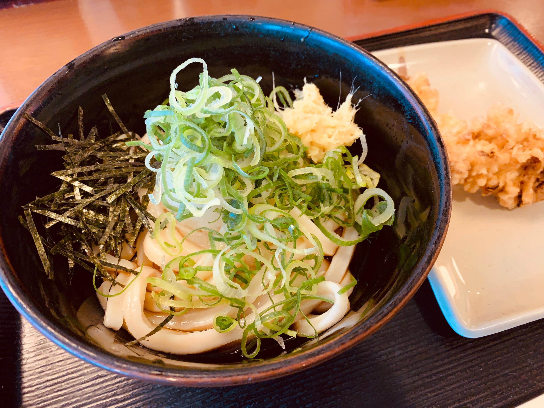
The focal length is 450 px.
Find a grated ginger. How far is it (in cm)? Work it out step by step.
Location: (321, 122)
Opposite edges: (292, 106), (353, 141)
Span in the image = √((353 - 292)² + (141 - 106)²) = 70 px
Physical span ≈ 2.7 cm
Distance from the camera = focal length · physical span / span in the image = 450 · 2.7 / 70 = 17.4 cm
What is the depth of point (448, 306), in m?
0.175
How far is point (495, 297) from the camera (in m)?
0.189
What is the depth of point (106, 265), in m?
0.153
